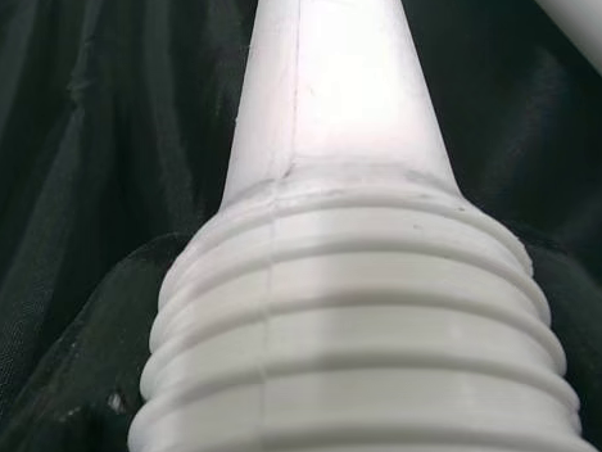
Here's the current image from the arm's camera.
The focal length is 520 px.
Is the gap between the camera and the spot at (153, 267) smaller than 0.1 m? Answer yes or no.
yes
Give me the depth of the spot at (285, 111). Round it.
The estimated depth of the spot at (285, 111) from the camera is 0.08 m.
Camera-to-spot at (137, 339) range? Round it.
The depth of the spot at (137, 339) is 0.06 m.
Given 0.033 m, is the spot at (442, 212) nearer the camera than that? Answer yes or no.
no
Distance of the spot at (49, 443) from the lens? Round it.
Along the camera's viewing axis, the spot at (49, 443) is 0.06 m out.
What is the depth value of the spot at (144, 446)? Round it.
The camera is separated from the spot at (144, 446) by 0.06 m.
